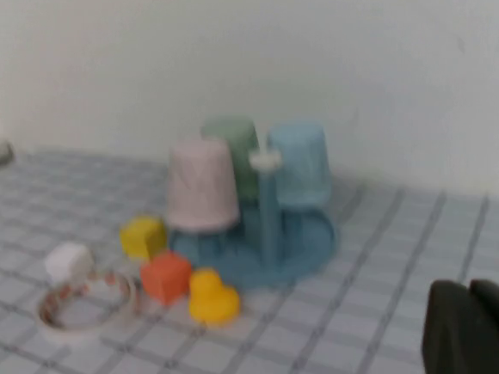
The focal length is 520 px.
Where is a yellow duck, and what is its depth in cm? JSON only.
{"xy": [214, 303], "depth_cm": 39.1}
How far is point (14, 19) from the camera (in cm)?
64.2
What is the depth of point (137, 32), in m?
0.589
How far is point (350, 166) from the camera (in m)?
0.571
